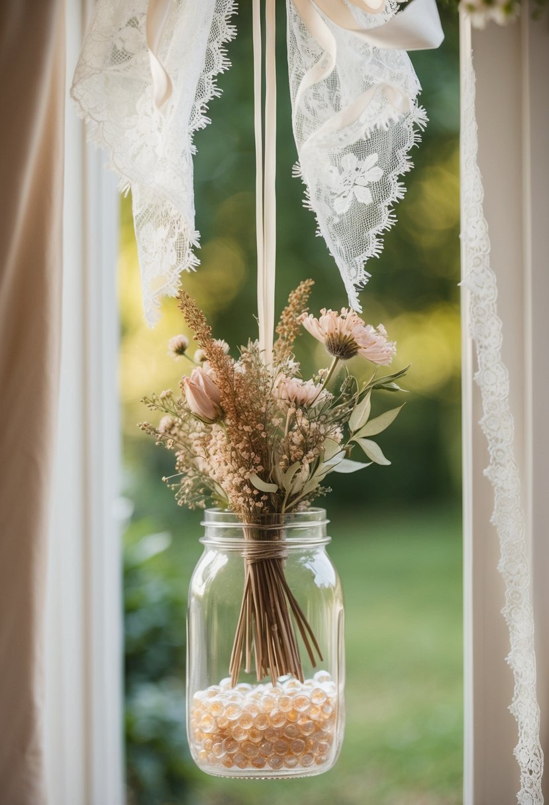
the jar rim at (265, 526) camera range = 27.0 inches
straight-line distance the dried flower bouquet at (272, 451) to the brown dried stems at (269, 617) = 4.2 inches
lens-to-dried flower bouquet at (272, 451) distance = 27.0 inches
